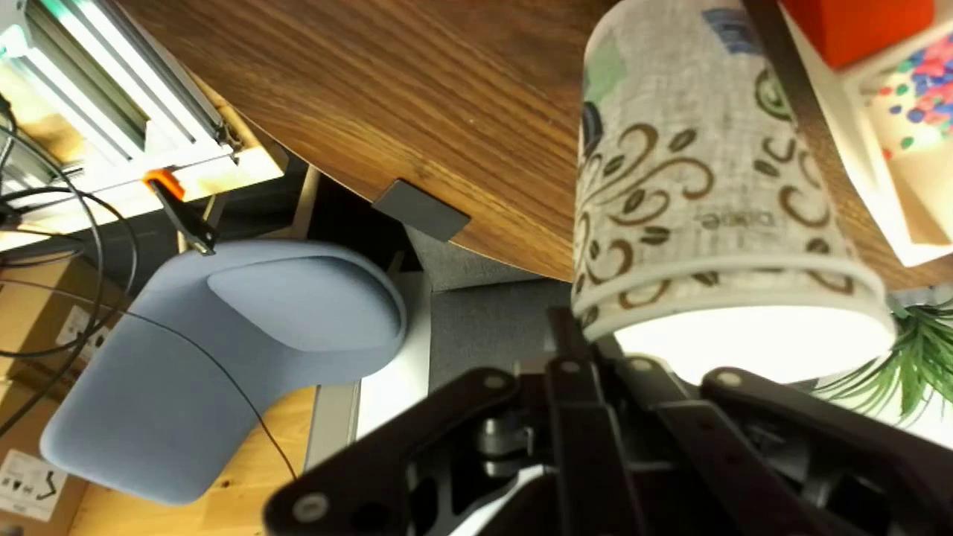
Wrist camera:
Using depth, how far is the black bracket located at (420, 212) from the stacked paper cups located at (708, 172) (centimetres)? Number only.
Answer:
20
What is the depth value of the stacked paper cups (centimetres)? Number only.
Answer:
14
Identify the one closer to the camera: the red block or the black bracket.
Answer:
red block
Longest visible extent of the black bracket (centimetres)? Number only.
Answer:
5
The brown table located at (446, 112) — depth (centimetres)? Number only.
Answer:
26
